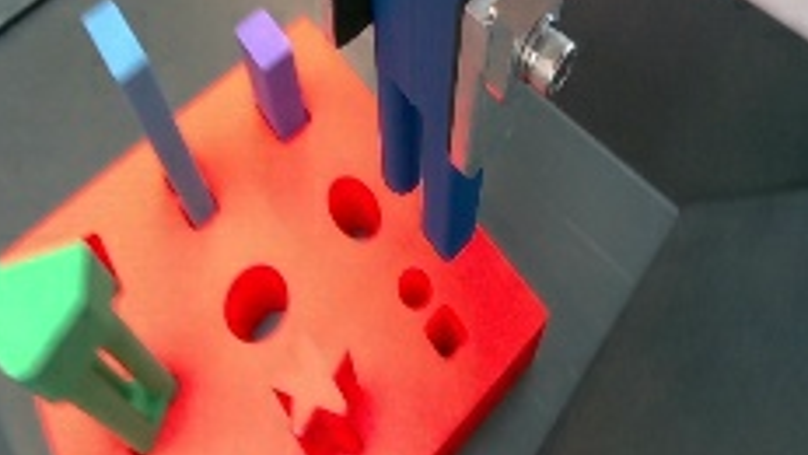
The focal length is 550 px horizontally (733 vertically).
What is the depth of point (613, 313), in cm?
34.0
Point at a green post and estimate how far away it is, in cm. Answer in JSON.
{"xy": [50, 323], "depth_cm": 19.2}
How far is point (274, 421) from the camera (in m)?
0.274
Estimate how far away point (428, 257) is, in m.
0.307
